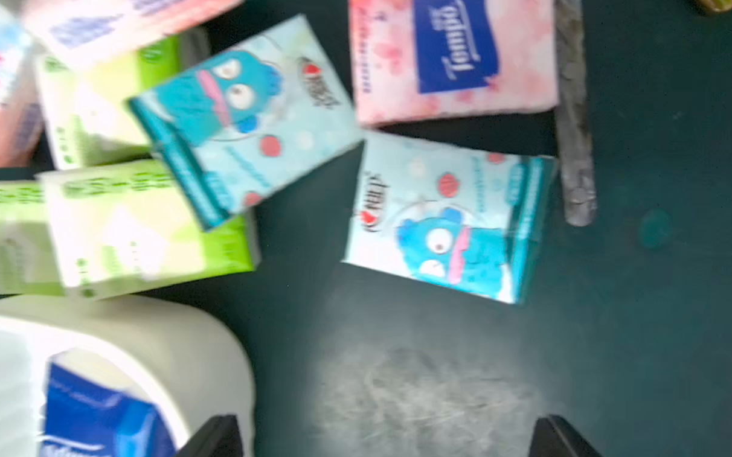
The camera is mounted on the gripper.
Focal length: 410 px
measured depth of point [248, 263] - 18.4 centimetres
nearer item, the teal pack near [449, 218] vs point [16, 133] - the teal pack near [449, 218]
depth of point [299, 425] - 21.8 centimetres
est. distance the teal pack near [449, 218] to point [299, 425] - 13.7 centimetres
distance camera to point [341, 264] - 20.1 centimetres
